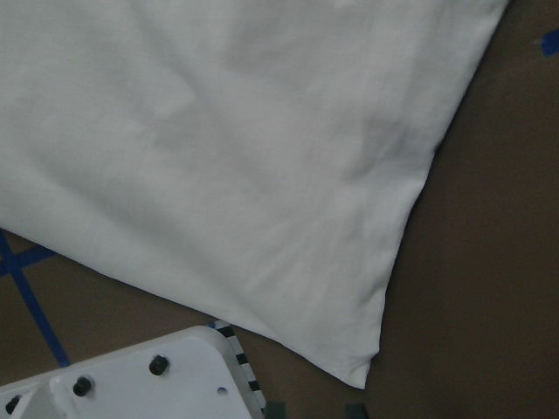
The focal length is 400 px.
Q: Estimate, in the real 3D scene, the distance from the point at (290, 156) to the point at (521, 86). I need it in cm.
A: 11.7 cm
Q: Compute the depth of the point at (191, 331) in camera coordinates. I need it in cm.
A: 25.1 cm
Q: Estimate the distance that separates the point at (191, 331) and the point at (480, 388). I need it in cm.
A: 17.3 cm
Q: please estimate depth for the point at (521, 86)
I need it in cm.
A: 19.3 cm
Q: How far are the point at (118, 33) and the point at (36, 271) from each other in cm?
A: 16.3 cm
Q: Where along the depth axis is the point at (290, 156), counting from the camera in cm?
A: 21.6 cm
Q: Determine the additional camera distance of the point at (36, 271) over the point at (480, 388). I need it in cm.
A: 3.7 cm
